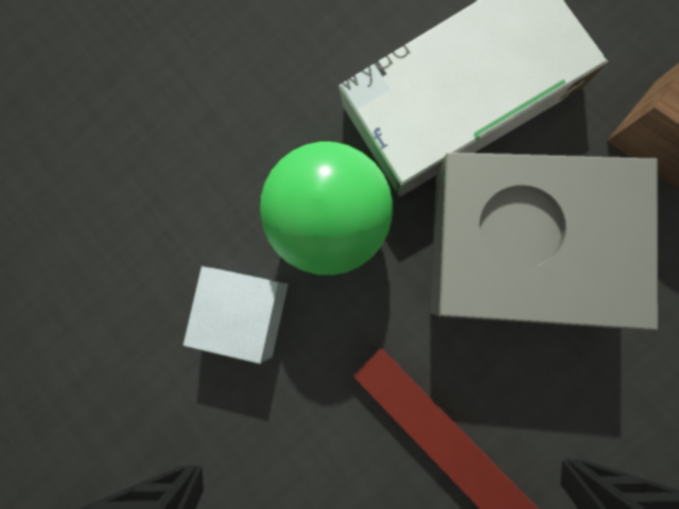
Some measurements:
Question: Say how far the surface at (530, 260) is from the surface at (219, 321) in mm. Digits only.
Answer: 103

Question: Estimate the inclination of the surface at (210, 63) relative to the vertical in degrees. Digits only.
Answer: 90

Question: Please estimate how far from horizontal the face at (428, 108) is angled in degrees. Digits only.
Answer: 0

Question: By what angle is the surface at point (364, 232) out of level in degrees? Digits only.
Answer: 50

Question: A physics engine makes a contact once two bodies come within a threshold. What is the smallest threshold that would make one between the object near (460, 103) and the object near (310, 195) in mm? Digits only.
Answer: 4

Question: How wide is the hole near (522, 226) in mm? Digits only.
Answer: 25

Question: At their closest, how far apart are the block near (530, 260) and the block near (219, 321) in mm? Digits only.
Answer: 53

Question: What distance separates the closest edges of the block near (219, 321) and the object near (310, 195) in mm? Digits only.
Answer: 8

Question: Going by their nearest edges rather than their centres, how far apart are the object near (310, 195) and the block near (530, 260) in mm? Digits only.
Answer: 16

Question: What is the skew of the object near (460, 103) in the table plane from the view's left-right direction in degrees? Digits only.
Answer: 30

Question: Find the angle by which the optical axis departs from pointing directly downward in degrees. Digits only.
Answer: 8

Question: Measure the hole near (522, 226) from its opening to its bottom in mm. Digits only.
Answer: 4

